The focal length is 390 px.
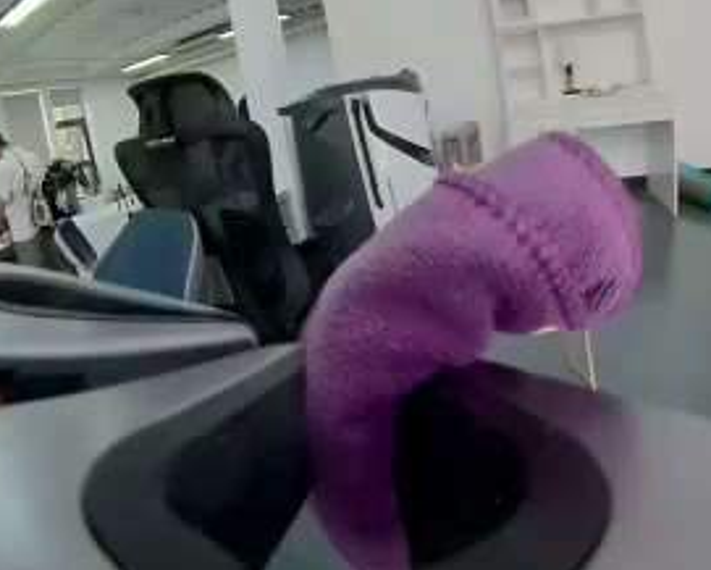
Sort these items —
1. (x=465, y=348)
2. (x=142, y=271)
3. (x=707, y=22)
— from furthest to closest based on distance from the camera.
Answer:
(x=707, y=22)
(x=142, y=271)
(x=465, y=348)

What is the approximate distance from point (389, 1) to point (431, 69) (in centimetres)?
61.6

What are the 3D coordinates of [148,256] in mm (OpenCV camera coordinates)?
(-479, -46, 871)

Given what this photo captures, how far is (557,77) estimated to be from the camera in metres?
2.193

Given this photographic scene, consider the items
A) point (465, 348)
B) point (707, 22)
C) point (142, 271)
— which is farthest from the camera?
point (707, 22)

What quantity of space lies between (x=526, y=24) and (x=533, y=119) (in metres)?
0.677

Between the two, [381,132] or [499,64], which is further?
[499,64]

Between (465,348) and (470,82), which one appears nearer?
(465,348)

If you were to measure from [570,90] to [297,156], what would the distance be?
1.885 metres

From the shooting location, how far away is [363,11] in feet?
8.074

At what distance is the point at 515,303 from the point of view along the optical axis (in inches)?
3.35

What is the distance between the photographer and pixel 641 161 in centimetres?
233.2

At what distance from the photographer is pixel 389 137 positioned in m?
1.701

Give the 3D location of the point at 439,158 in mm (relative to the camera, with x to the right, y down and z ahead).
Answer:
(522, -752, 2303)

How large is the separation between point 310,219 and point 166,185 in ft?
3.252

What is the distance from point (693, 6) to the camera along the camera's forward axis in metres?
1.639

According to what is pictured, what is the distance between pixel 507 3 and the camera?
2013mm

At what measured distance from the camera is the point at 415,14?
7.632ft

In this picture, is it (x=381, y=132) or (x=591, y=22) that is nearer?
(x=381, y=132)

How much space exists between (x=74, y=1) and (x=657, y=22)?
5224mm

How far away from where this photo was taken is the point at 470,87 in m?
2.456

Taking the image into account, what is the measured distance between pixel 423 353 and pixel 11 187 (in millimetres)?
3197

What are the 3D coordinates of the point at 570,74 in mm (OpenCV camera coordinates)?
(1451, -1296, 2144)
